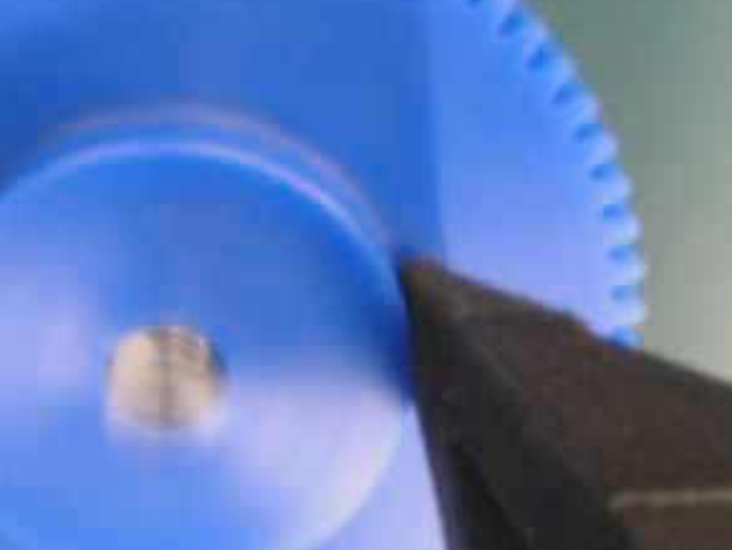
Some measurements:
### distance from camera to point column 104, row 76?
It's roughly 15.4 centimetres from the lens.

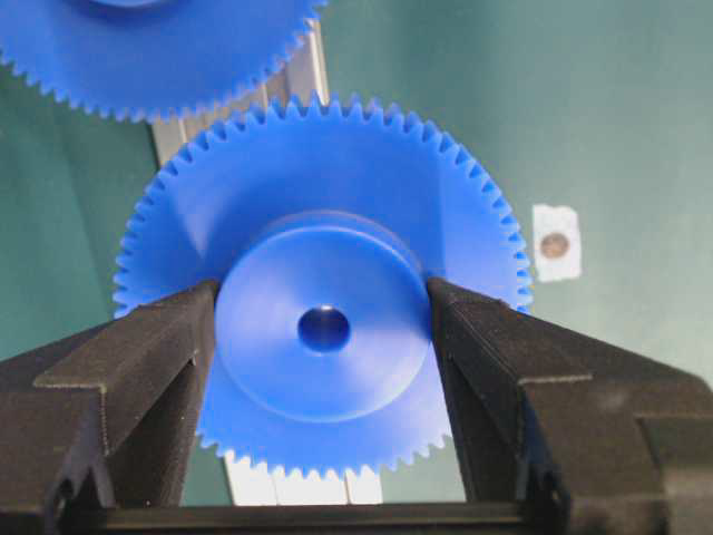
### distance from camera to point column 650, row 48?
It's roughly 25.8 centimetres from the lens.

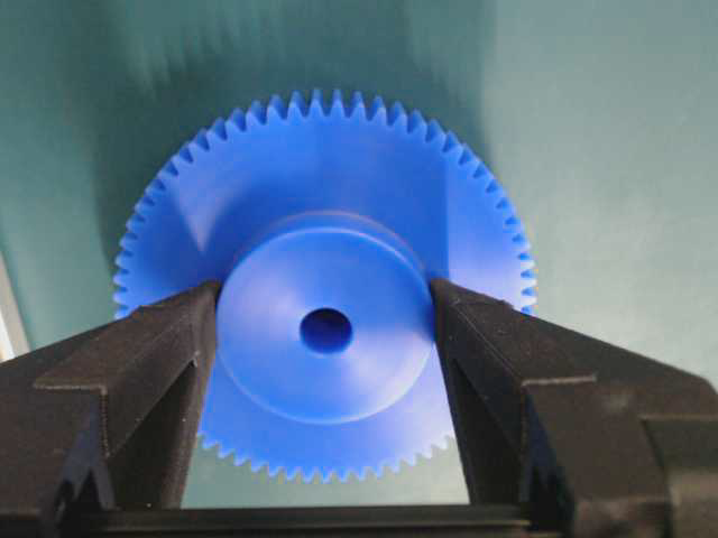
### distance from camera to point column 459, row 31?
It's roughly 16.3 centimetres from the lens.

